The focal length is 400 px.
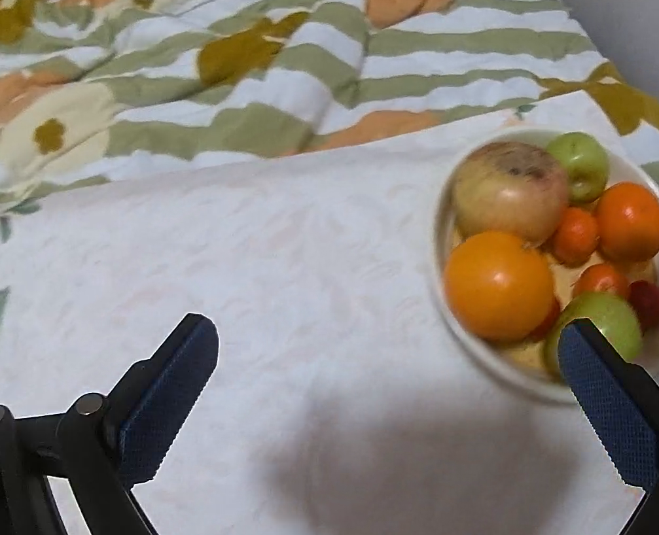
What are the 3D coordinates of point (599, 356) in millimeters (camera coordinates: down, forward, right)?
(25, 82, 65)

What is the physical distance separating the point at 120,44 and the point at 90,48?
0.245ft

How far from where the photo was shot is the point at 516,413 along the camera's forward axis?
213 mm

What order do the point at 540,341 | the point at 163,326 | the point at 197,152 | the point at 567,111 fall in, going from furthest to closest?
the point at 197,152, the point at 567,111, the point at 163,326, the point at 540,341

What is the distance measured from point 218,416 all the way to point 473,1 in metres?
0.84

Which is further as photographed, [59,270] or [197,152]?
[197,152]

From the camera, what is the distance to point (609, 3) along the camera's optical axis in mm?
636

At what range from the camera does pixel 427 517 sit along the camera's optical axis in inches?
7.64

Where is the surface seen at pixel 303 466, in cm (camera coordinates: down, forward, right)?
(11.6, 21.3, -1.8)

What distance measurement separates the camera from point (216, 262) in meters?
0.27

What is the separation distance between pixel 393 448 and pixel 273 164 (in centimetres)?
22.3

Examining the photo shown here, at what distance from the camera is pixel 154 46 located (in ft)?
2.10

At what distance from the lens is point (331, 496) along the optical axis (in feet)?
0.67

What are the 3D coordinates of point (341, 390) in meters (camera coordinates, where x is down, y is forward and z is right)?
(0.073, 0.230, 0.005)

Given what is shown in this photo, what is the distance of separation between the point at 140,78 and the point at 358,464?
0.67 metres

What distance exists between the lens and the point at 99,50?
0.66 metres

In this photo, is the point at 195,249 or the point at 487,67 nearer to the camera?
the point at 195,249

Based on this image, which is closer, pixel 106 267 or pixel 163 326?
pixel 163 326

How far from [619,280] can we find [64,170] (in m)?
0.73

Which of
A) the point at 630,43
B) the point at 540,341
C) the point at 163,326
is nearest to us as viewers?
the point at 540,341

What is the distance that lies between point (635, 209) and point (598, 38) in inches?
34.80

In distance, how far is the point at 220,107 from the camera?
0.52 meters

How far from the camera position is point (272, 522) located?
0.657 feet
